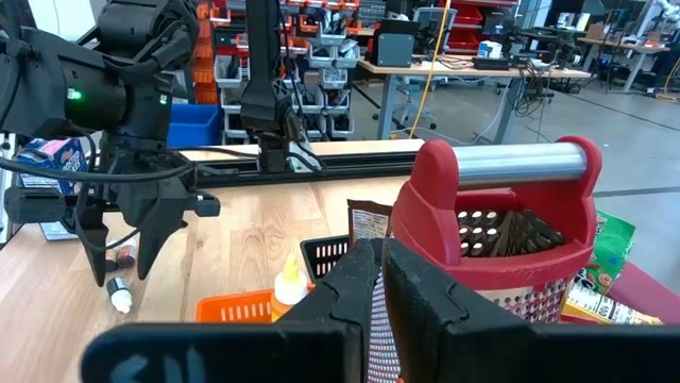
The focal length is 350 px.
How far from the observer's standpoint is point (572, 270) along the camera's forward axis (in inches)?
7.84

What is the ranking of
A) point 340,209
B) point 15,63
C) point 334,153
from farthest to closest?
point 334,153 > point 340,209 > point 15,63

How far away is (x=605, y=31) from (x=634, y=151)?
2807mm

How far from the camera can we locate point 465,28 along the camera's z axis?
3.470 metres

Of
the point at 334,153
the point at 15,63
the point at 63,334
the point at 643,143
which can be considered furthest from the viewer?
the point at 643,143

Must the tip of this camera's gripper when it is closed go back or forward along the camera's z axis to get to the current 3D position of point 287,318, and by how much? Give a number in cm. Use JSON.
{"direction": "back", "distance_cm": 5.1}

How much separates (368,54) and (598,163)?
215.6cm

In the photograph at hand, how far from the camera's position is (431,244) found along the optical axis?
7.38 inches

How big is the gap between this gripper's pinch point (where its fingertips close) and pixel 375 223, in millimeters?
247

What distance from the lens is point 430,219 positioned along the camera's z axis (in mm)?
185

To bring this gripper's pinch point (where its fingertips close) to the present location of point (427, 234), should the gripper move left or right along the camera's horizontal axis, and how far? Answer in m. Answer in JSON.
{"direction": "right", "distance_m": 0.037}

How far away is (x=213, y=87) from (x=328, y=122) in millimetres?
841

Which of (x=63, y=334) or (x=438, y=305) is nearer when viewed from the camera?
(x=438, y=305)

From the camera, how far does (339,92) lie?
7.110ft

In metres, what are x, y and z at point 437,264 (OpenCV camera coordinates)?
(0.051, 0.037, 0.184)

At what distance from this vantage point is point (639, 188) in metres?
2.577

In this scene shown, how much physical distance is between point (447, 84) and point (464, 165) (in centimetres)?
490.7

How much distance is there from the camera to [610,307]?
1.006 feet

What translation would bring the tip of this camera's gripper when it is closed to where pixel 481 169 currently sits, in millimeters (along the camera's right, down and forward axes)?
(66, -32, 77)

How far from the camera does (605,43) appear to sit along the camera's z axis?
4.948 metres

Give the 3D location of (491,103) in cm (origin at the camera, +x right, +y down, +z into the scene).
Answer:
(186.4, -113.0, 425.5)

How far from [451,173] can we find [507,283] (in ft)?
0.224

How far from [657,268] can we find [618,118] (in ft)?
10.791

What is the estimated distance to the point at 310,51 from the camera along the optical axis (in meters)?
2.018

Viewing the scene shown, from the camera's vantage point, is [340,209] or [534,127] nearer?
[340,209]

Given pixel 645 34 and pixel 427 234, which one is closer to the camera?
pixel 427 234

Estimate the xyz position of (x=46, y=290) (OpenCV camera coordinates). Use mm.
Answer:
(-329, 107, 379)
